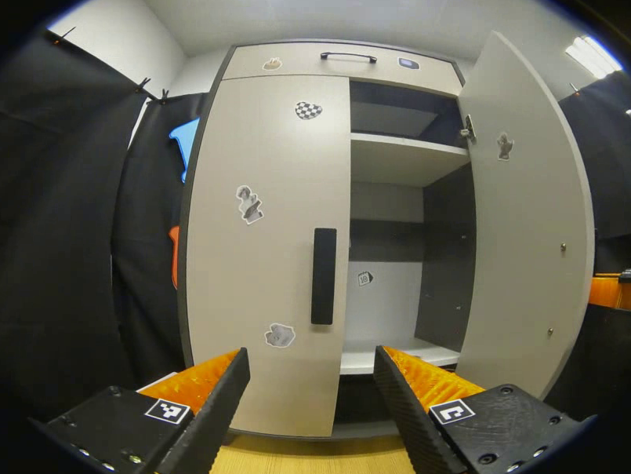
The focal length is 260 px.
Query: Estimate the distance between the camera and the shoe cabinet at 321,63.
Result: 36.5cm
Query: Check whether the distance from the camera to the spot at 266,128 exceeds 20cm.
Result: yes
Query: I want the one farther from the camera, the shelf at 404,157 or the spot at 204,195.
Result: the shelf at 404,157
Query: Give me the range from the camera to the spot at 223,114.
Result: 35.2cm
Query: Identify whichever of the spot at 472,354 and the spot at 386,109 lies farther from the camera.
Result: the spot at 386,109
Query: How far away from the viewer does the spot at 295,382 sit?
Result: 32.7cm
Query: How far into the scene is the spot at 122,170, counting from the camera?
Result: 69.4cm
